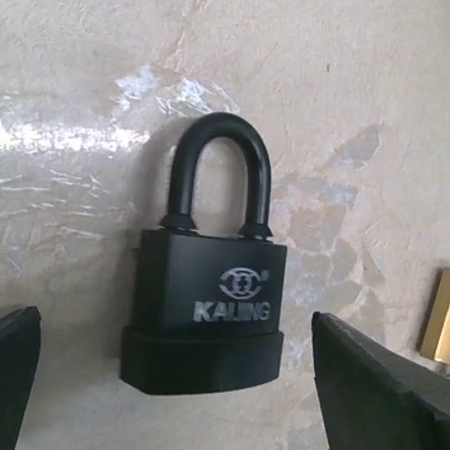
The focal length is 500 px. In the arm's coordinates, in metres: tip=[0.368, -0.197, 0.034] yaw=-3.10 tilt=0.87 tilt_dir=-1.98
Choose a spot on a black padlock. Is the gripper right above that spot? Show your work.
Black padlock: pixel (205, 334)
Where the gripper would land: (172, 325)
Error right in the image ≈ 0.010 m
Error up in the image ≈ -0.003 m
Image right, in the arm's axes = (cos(yaw), sin(yaw)) = (cos(-3.10), sin(-3.10)) = (-0.999, -0.042)
Image up, in the arm's axes = (-sin(yaw), cos(yaw)) = (0.042, -0.999)
Move = error right × image right + error up × image up = 0.010 × (-0.999, -0.042) + (-0.003) × (0.042, -0.999) = (-0.010, 0.003) m
Goal = tip + move = (0.368, -0.197) + (-0.010, 0.003) = (0.358, -0.194) m
Distance to move = √((-0.010)² + 0.003²) = 0.010 m
Lined up (within 0.02 m)? 0.010 < 0.02, so yes
